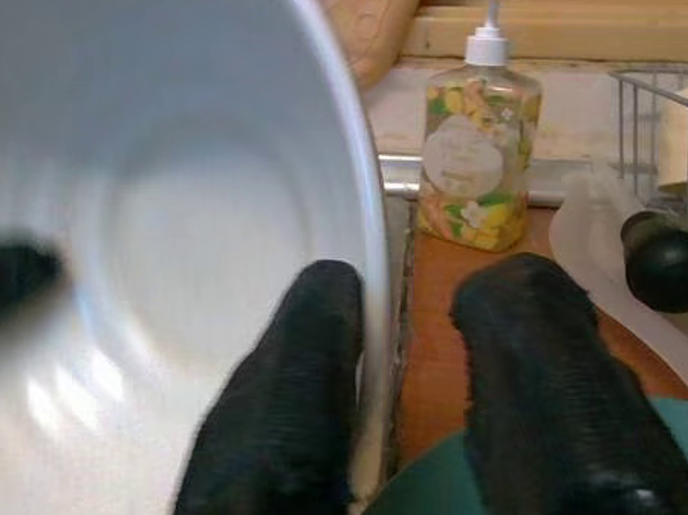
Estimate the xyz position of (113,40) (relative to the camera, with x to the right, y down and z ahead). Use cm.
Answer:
(-5.9, -5.6, 15.5)

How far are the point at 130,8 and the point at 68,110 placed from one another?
0.040 m

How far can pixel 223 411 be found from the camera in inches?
2.69

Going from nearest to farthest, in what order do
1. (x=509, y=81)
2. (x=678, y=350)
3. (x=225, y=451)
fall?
(x=225, y=451)
(x=678, y=350)
(x=509, y=81)

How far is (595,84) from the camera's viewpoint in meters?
0.521

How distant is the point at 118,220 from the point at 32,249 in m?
0.024

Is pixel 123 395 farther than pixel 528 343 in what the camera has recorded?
Yes

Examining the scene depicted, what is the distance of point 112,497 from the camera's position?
0.163 m

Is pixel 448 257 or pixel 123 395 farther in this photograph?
pixel 448 257

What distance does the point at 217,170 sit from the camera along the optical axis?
0.159 m

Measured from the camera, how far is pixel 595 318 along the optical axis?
0.080 m

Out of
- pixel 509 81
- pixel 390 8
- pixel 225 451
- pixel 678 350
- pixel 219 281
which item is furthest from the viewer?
pixel 390 8

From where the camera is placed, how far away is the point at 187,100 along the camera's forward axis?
15.6cm

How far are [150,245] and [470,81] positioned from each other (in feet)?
1.026

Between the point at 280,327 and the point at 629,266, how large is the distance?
313 millimetres

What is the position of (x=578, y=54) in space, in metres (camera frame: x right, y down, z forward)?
(0.206, -0.179, 0.520)

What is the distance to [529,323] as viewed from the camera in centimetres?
7.5

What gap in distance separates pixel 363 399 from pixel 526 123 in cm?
37.5

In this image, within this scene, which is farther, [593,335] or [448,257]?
[448,257]

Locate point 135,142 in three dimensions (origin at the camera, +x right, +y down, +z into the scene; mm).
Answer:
(-58, -32, 172)

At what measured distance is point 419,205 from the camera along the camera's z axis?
48.5 centimetres

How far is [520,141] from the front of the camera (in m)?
0.427
